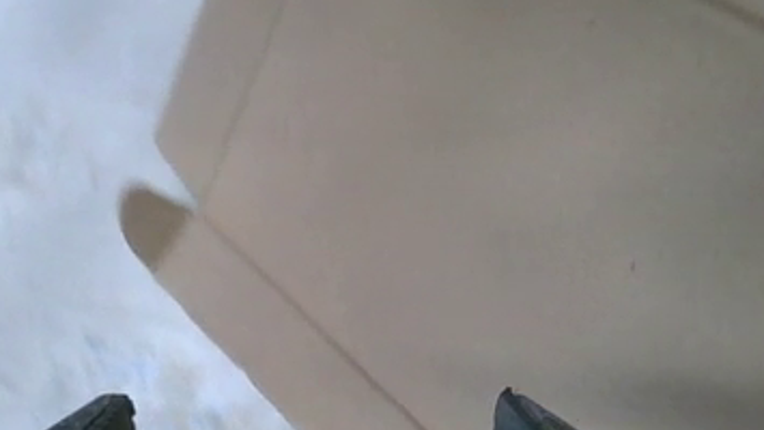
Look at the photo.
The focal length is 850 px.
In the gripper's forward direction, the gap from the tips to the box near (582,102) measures 0.091 m.
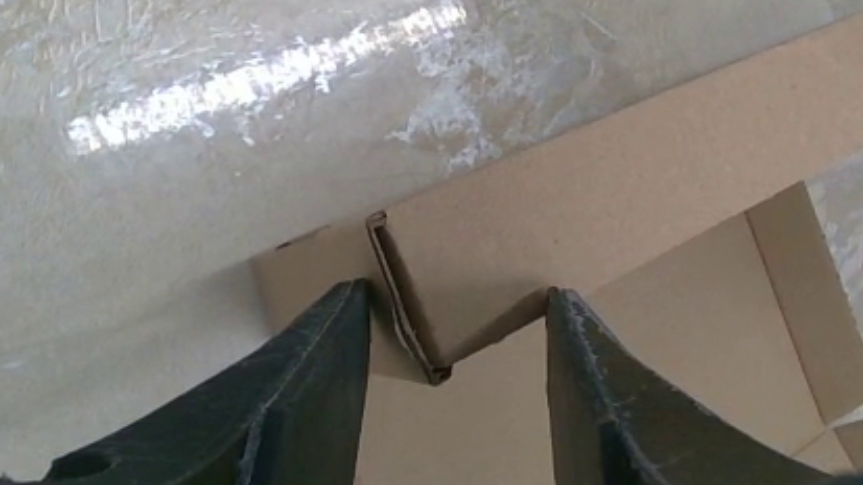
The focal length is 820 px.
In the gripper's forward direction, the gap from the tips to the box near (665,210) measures 0.019 m.
